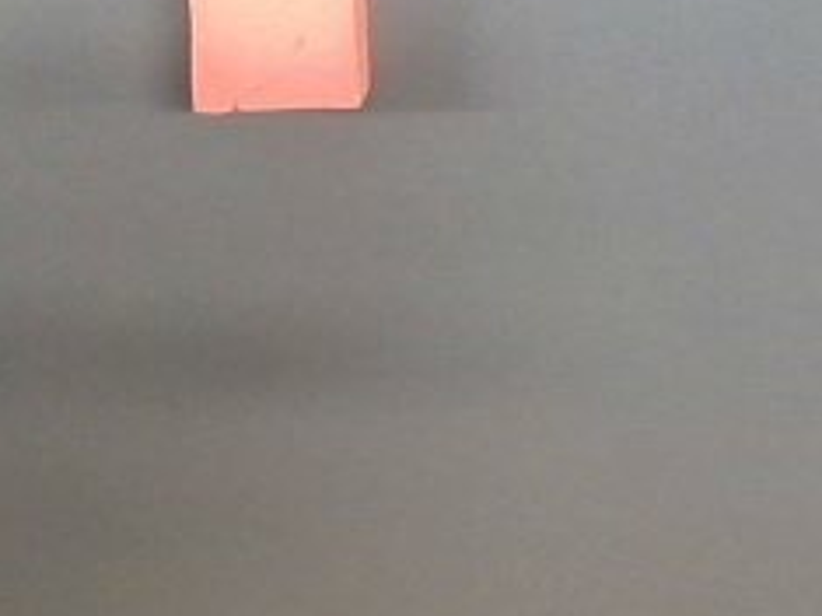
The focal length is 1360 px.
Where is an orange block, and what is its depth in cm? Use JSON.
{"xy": [281, 8], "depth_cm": 50.4}
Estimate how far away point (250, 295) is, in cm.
59.6
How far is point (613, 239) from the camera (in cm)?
58.1
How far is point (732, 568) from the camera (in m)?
0.631
